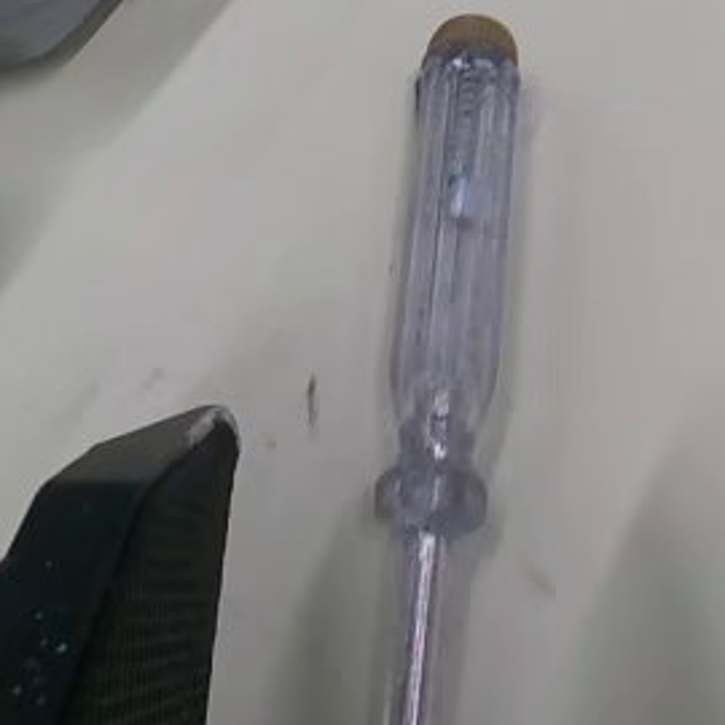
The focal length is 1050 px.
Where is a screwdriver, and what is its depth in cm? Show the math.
Pixel: (447, 334)
Endpoints: (380, 509), (485, 519)
Span in the image = sqrt((485 - 380)^2 + (519 - 509)^2) = 105 px
Physical span: about 1.3 cm
Depth = focal length * physical span / span in the image = 1050 * 1.3 / 105 = 13.0 cm
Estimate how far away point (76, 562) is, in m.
0.068
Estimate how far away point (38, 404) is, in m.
0.128
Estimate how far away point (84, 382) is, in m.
0.129
